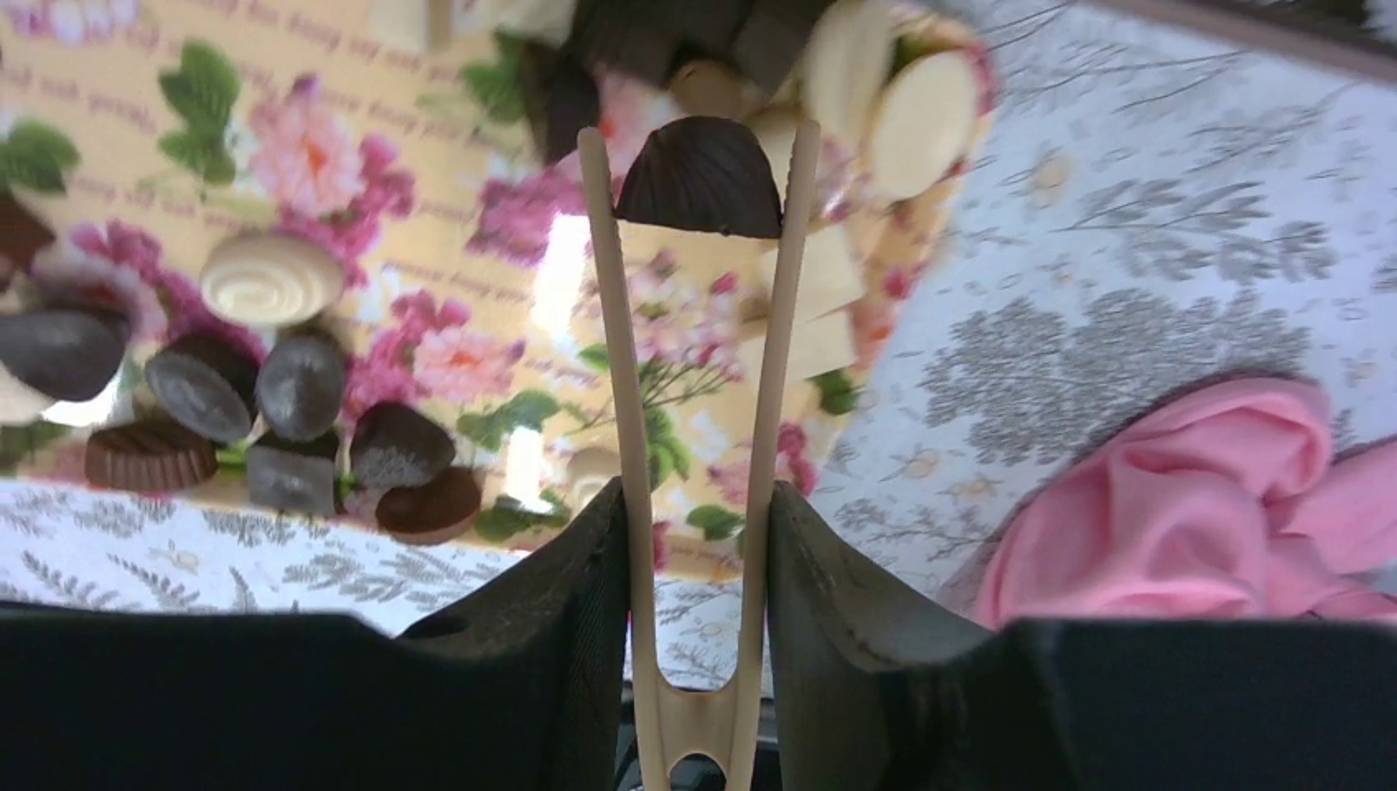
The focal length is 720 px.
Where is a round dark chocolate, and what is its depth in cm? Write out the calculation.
Location: (424, 514)
Opposite edges: (383, 529), (480, 492)
Span in the image = √((480 - 383)² + (529 - 492)²) = 104 px
Actual span ≈ 3.4 cm
Depth = focal length × actual span / span in the image = 720 × 3.4 / 104 = 23.5 cm
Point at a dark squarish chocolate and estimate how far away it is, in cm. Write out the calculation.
Location: (289, 465)
Opposite edges: (247, 473), (335, 473)
Span in the image = 335 - 247 = 88 px
Actual span ≈ 2.8 cm
Depth = focal length × actual span / span in the image = 720 × 2.8 / 88 = 22.9 cm
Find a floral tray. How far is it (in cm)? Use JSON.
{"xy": [211, 119], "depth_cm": 18.9}
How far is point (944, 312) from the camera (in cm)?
25.0
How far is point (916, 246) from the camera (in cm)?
21.8
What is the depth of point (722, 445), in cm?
26.9
